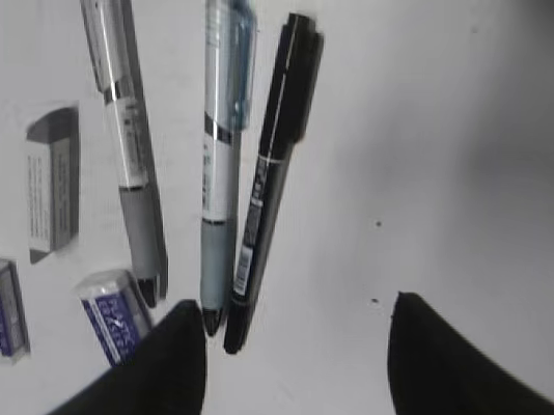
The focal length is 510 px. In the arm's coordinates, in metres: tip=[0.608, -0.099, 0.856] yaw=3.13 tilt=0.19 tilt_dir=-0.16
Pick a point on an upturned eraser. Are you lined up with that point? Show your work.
Upturned eraser: at (55, 182)
Spot straight below the gripper: (334, 213)
Gap right in the picture: about -0.105 m
Gap up in the picture: about 0.012 m
Picture right, in the arm's axes = (cos(yaw), sin(yaw)) = (cos(3.13), sin(3.13)) = (-1.000, 0.012)
Picture up, in the arm's axes = (-sin(yaw), cos(yaw)) = (-0.012, -1.000)
Move = gap right * picture right + gap up * picture up = -0.105 * (-1.000, 0.012) + 0.012 * (-0.012, -1.000) = (0.105, -0.013) m
New position = tip + move = (0.608, -0.099) + (0.105, -0.013) = (0.713, -0.112) m
Distance to move = sqrt(0.105^2 + (-0.013)^2) = 0.106 m
Lined up (within 0.02 m)? 0.106 >= 0.02, so no
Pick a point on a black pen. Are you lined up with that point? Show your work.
Black pen: at (275, 167)
Spot straight below the gripper: (334, 213)
Gap right in the picture: about -0.021 m
Gap up in the picture: about 0.019 m
Picture right, in the arm's axes = (cos(yaw), sin(yaw)) = (cos(3.13), sin(3.13)) = (-1.000, 0.012)
Picture up, in the arm's axes = (-sin(yaw), cos(yaw)) = (-0.012, -1.000)
Move = gap right * picture right + gap up * picture up = -0.021 * (-1.000, 0.012) + 0.019 * (-0.012, -1.000) = (0.021, -0.019) m
New position = tip + move = (0.608, -0.099) + (0.021, -0.019) = (0.629, -0.118) m
Distance to move = sqrt(0.021^2 + (-0.019)^2) = 0.028 m
Lined up (within 0.02 m)? 0.028 >= 0.02, so no
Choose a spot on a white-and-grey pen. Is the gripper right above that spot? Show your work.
White-and-grey pen: at (130, 145)
Spot straight below the gripper: (334, 213)
Gap right in the picture: about -0.075 m
Gap up in the picture: about 0.025 m
Picture right, in the arm's axes = (cos(yaw), sin(yaw)) = (cos(3.13), sin(3.13)) = (-1.000, 0.012)
Picture up, in the arm's axes = (-sin(yaw), cos(yaw)) = (-0.012, -1.000)
Move = gap right * picture right + gap up * picture up = -0.075 * (-1.000, 0.012) + 0.025 * (-0.012, -1.000) = (0.075, -0.026) m
New position = tip + move = (0.608, -0.099) + (0.075, -0.026) = (0.683, -0.125) m
Distance to move = sqrt(0.075^2 + (-0.026)^2) = 0.079 m
Lined up (within 0.02 m)? 0.079 >= 0.02, so no
